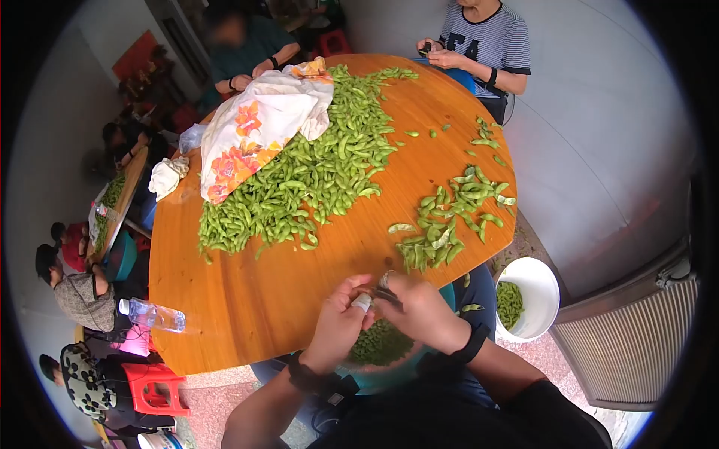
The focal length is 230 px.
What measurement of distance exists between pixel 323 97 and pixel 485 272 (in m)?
0.526

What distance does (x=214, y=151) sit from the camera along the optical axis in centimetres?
42.3

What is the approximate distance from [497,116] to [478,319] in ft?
2.677

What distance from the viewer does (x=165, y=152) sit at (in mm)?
1807

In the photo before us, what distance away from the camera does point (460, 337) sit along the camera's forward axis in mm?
246

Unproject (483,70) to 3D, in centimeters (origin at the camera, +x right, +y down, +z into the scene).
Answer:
(46.7, -55.9, 59.8)

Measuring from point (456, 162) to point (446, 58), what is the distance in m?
0.465

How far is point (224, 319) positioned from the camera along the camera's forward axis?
1.314 feet

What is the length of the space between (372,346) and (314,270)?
311 millimetres

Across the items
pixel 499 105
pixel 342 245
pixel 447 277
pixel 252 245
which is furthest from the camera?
pixel 499 105

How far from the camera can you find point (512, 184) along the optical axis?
0.406 m

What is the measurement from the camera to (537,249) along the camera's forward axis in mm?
1076

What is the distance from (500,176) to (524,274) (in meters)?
0.599

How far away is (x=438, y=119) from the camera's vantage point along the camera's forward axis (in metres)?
0.528

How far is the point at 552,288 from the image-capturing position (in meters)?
0.647

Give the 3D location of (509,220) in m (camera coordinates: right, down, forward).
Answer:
(0.298, -0.007, 0.373)

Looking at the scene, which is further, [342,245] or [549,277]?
[549,277]

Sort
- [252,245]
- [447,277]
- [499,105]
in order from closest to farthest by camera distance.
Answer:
[447,277]
[252,245]
[499,105]

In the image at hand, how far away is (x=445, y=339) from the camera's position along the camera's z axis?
24.7 cm

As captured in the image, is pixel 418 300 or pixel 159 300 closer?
pixel 418 300

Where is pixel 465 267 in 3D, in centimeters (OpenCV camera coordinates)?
(19.0, 7.6, 36.2)

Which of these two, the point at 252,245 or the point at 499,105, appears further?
the point at 499,105

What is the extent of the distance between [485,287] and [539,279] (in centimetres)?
53.2
